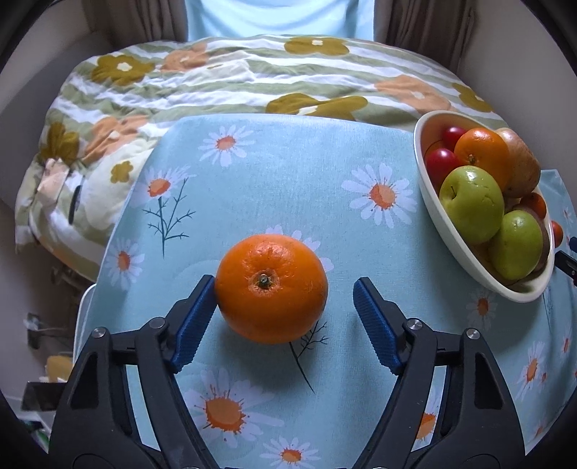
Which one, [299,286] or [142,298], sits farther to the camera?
[142,298]

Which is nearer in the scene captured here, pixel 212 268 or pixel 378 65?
pixel 212 268

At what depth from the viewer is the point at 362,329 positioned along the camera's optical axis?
118 millimetres

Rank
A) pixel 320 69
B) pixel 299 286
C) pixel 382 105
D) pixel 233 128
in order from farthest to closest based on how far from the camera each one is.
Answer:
pixel 320 69 → pixel 382 105 → pixel 233 128 → pixel 299 286

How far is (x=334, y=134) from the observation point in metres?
0.194

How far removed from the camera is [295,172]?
173mm

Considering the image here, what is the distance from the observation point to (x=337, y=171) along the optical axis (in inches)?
6.80

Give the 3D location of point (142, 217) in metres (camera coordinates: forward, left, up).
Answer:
(0.156, 0.120, 0.003)

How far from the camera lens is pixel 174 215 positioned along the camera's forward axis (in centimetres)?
15.9

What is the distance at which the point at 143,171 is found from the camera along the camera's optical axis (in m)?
0.165

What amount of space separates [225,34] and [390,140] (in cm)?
138.4

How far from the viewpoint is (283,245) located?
0.104 m

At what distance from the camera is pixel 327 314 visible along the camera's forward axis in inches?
4.86

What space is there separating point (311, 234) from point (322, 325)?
0.196 feet

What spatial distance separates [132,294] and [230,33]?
57.39 inches

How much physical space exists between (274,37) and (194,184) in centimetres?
96.3

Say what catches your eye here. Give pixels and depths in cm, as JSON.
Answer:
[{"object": "large orange", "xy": [271, 288], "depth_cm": 9.0}, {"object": "flowered striped quilt", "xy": [252, 76], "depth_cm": 59.8}, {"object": "cream bowl", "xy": [438, 213], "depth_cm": 11.5}]

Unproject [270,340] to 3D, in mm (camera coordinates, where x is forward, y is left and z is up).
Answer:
(94, 8, -56)
